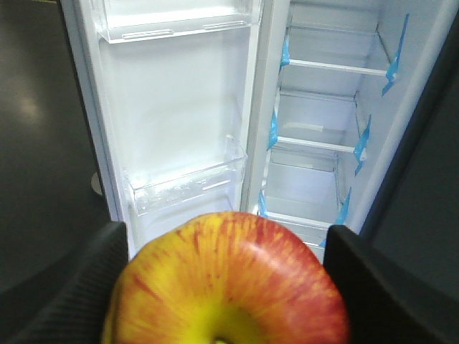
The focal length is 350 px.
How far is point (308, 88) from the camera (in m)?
1.312
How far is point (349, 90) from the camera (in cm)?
128.3
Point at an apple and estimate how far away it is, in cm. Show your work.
Location: (229, 283)
Edge pixels: (119, 277), (329, 277)
Apparent size = 329 - 119 = 210 px
Actual size ≈ 5.7 cm
Depth = focal length * actual size / apparent size = 350 * 5.7 / 210 = 9.5 cm
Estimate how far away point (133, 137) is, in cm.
70.5
